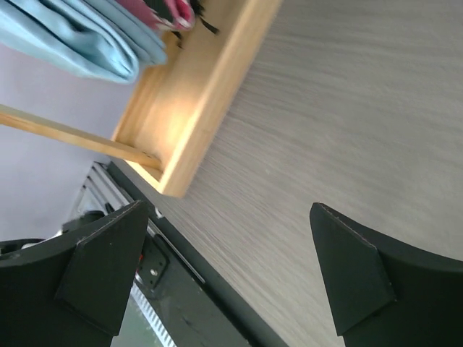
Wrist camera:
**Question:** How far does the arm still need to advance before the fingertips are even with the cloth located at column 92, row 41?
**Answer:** Still 22.6cm.

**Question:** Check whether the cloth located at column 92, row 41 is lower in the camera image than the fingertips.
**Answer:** No.

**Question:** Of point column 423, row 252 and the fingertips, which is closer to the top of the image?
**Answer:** The fingertips are nearer the top of the image than point column 423, row 252.

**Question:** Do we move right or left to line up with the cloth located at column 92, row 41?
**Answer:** From what I can see, left.

